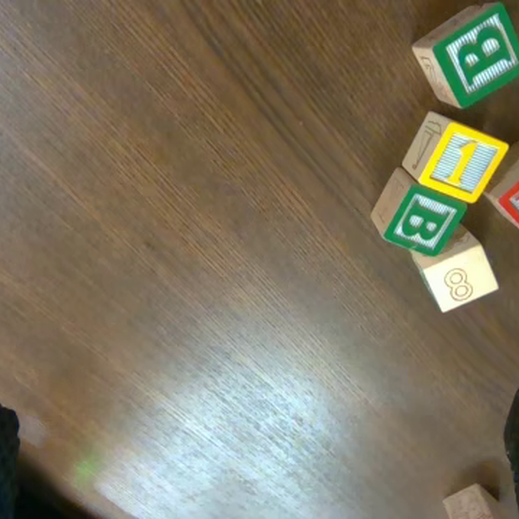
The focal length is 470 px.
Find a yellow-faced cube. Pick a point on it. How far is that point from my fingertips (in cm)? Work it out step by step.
Where the fingertips would meet: pixel (242, 426), depth ~ 9.5 cm
Yellow-faced cube: pixel (453, 159), depth ~ 20.8 cm
Forward = object depth - fingertip depth = 20.8 - 9.5 = 11.3 cm
Right of the fingertips ~ 9.3 cm
Down from the fingertips ~ -7.9 cm
Distance = sqrt(forward**2 + right**2 + down**2) = sqrt(11.3**2 + 9.3**2 + (-7.9)**2) = 16.6 cm
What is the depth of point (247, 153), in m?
0.242
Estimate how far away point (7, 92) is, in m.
0.234
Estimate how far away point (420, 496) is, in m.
0.349
